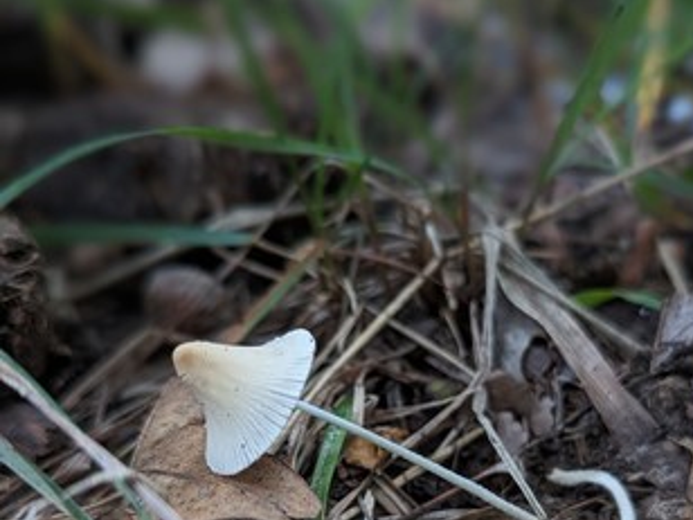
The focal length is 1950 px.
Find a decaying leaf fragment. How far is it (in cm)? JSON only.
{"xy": [205, 487], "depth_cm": 30.7}
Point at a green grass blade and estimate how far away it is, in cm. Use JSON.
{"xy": [138, 235], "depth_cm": 39.4}
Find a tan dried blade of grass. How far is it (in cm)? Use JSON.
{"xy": [572, 343], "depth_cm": 34.3}
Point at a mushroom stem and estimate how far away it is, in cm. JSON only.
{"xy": [498, 498], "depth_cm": 31.0}
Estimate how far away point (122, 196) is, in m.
0.454
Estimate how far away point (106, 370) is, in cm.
37.3
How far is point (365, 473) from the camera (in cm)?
32.5
